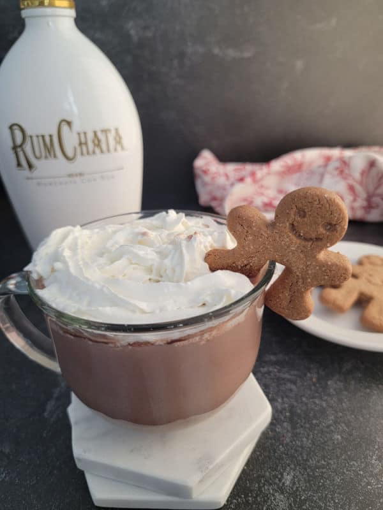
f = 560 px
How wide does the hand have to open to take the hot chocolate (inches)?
4.1in.

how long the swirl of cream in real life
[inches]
3.8in.

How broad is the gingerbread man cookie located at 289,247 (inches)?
2.4in.

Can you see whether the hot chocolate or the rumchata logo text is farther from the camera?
The rumchata logo text.

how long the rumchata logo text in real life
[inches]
2.8in.

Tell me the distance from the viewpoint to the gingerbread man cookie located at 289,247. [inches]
9.4in.

